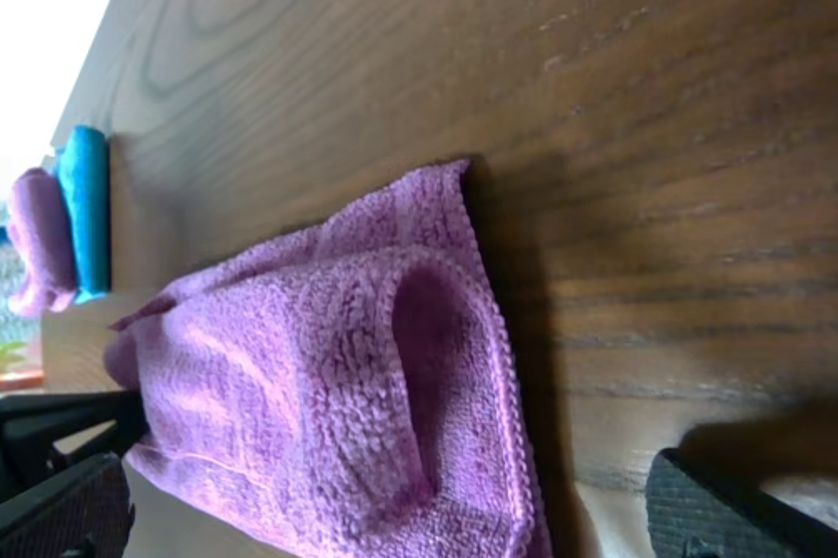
**Question:** Specify the displacement of the fingertips to the purple cloth at x=315, y=355, resolved along the gripper's left-right, up-down and forward-back axes. Measure in millimetres. Use a full sentence.
**Answer:** My fingers reach the purple cloth at x=315, y=355 once I move 14 millimeters to the left, 9 millimeters up and 31 millimeters forward.

**Question:** I need the approach-axis distance from the fingertips to the blue cloth at x=79, y=170. Measure in millimetres. Use a full sentence.
**Answer:** The forward distance from the fingertips along the gripper's pointing direction to the blue cloth at x=79, y=170 is 370 millimeters.

**Question:** How much do the fingers need to go left or right to get in line with the blue cloth at x=79, y=170? Measure in millimetres. Use a full sentence.
**Answer:** I need to move sideways to line up with the blue cloth at x=79, y=170, and the move is 250 millimeters to the left.

